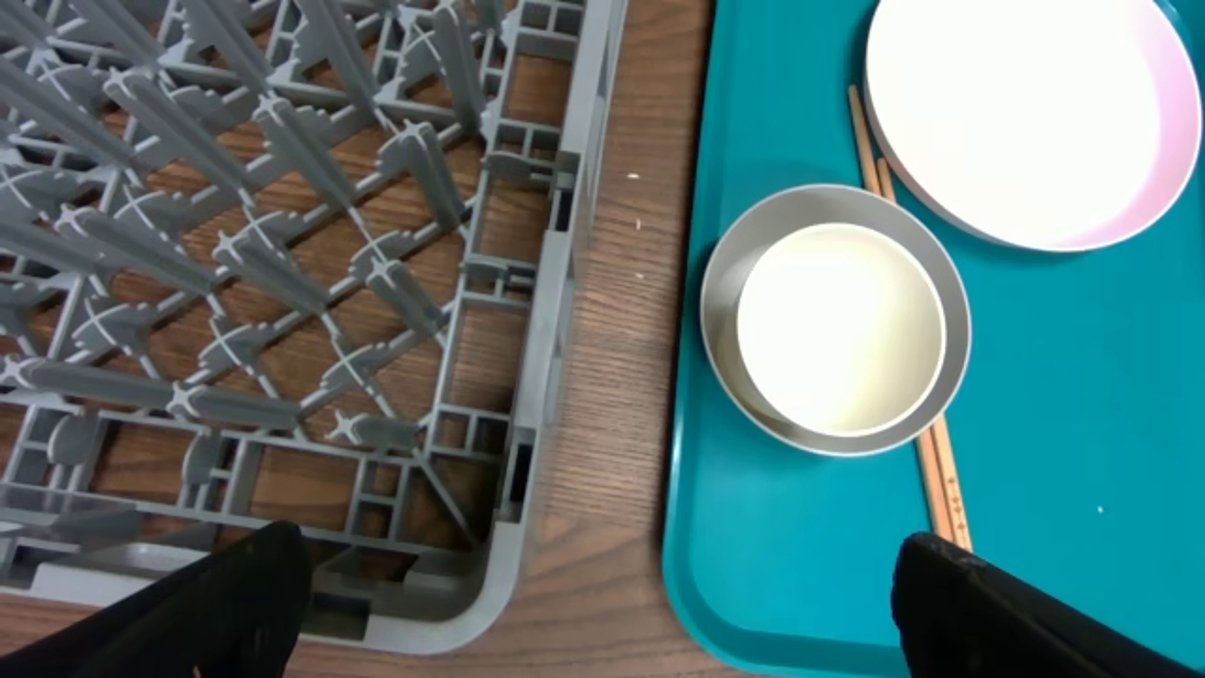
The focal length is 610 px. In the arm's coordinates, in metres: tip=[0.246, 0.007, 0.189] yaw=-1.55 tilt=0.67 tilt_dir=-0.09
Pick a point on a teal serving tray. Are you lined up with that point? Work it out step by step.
Teal serving tray: at (1077, 411)
Where the gripper would land if lowered straight down: (564, 497)
Error right in the image: about 0.265 m
Error up in the image: about 0.043 m
Image right, in the arm's axes = (cos(yaw), sin(yaw)) = (cos(-1.55), sin(-1.55)) = (0.021, -1.000)
Image up, in the arm's axes = (-sin(yaw), cos(yaw)) = (1.000, 0.021)
Move = error right * image right + error up * image up = 0.265 * (0.021, -1.000) + 0.043 * (1.000, 0.021) = (0.049, -0.264) m
New position = tip + move = (0.246, 0.007) + (0.049, -0.264) = (0.295, -0.257) m
Distance to move = sqrt(0.049^2 + (-0.264)^2) = 0.269 m
Lined up (within 0.02 m)? 0.269 >= 0.02, so no
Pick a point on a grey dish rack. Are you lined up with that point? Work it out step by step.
Grey dish rack: at (164, 63)
Where the gripper would land if lowered straight down: (564, 497)
Error right in the image: about -0.196 m
Error up in the image: about 0.201 m
Image right, in the arm's axes = (cos(yaw), sin(yaw)) = (cos(-1.55), sin(-1.55)) = (0.021, -1.000)
Image up, in the arm's axes = (-sin(yaw), cos(yaw)) = (1.000, 0.021)
Move = error right * image right + error up * image up = -0.196 * (0.021, -1.000) + 0.201 * (1.000, 0.021) = (0.197, 0.200) m
New position = tip + move = (0.246, 0.007) + (0.197, 0.200) = (0.443, 0.207) m
Distance to move = sqrt(0.197^2 + 0.200^2) = 0.281 m
Lined up (within 0.02 m)? 0.281 >= 0.02, so no
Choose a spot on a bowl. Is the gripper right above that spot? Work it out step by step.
Bowl: at (825, 253)
Where the gripper would land if lowered straight down: (564, 497)
Error right in the image: about 0.091 m
Error up in the image: about 0.091 m
Image right, in the arm's axes = (cos(yaw), sin(yaw)) = (cos(-1.55), sin(-1.55)) = (0.021, -1.000)
Image up, in the arm's axes = (-sin(yaw), cos(yaw)) = (1.000, 0.021)
Move = error right * image right + error up * image up = 0.091 * (0.021, -1.000) + 0.091 * (1.000, 0.021) = (0.093, -0.089) m
New position = tip + move = (0.246, 0.007) + (0.093, -0.089) = (0.339, -0.082) m
Distance to move = sqrt(0.093^2 + (-0.089)^2) = 0.129 m
Lined up (within 0.02 m)? 0.129 >= 0.02, so no
